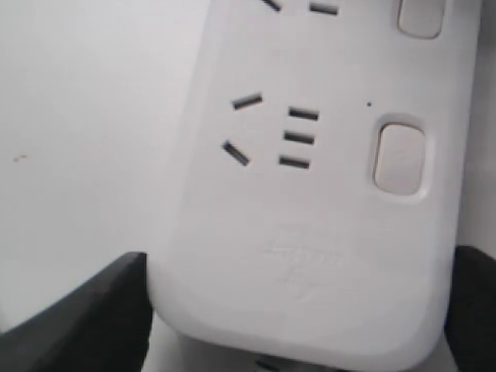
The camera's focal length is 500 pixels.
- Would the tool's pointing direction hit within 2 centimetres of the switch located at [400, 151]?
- no
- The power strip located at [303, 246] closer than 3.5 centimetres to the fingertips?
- yes
